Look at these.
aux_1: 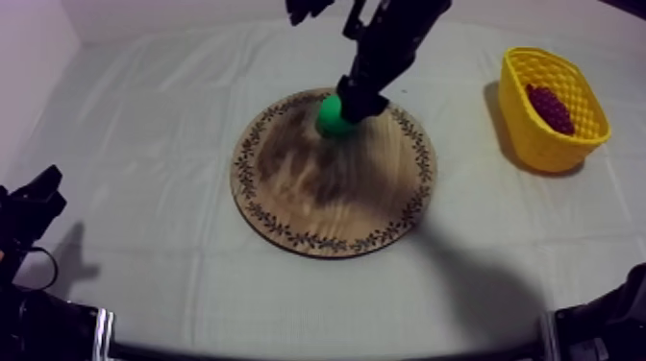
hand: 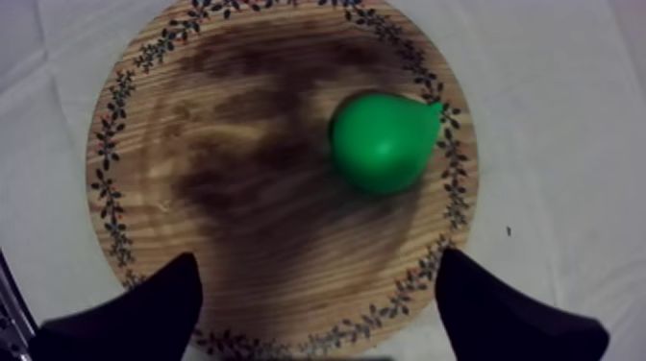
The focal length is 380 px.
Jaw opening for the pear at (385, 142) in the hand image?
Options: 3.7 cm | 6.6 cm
6.6 cm

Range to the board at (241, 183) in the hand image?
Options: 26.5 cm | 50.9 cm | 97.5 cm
26.5 cm

